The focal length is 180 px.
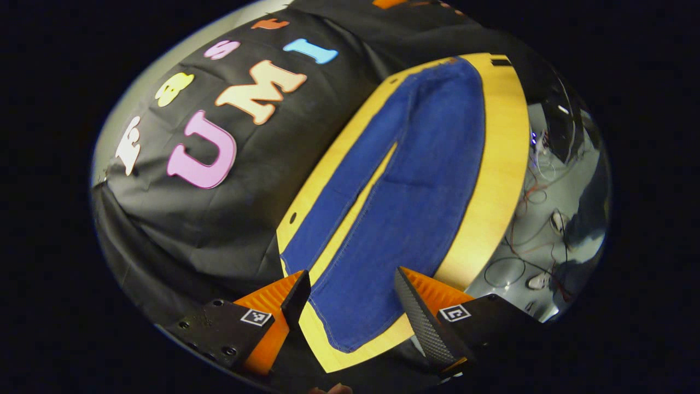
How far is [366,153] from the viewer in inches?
18.56

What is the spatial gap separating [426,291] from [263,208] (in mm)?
756

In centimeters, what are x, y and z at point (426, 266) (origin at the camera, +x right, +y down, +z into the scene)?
(9.6, 9.2, 18.6)

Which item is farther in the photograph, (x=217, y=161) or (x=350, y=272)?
(x=217, y=161)

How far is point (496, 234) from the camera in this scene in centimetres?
13.7

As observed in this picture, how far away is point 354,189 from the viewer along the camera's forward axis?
414mm

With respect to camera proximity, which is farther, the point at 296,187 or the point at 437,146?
the point at 296,187

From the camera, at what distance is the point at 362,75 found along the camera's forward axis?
0.770 m

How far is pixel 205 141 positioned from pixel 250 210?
0.404 metres

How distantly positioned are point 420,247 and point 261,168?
0.690m

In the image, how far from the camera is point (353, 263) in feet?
0.942

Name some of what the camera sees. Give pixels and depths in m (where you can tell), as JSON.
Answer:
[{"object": "jeans", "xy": [415, 181], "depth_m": 0.279}, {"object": "grey floor", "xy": [552, 185]}, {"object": "tabletop", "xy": [497, 181], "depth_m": 0.160}]

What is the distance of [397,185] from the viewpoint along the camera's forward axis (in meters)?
0.307

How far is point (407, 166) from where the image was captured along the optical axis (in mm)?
314

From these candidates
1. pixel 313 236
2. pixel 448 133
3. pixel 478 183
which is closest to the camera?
pixel 478 183

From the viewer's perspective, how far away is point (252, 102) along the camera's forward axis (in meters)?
0.540

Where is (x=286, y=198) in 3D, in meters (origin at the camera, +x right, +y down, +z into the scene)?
(-0.288, -0.006, 0.763)

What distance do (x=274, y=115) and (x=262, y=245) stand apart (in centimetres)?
67.9
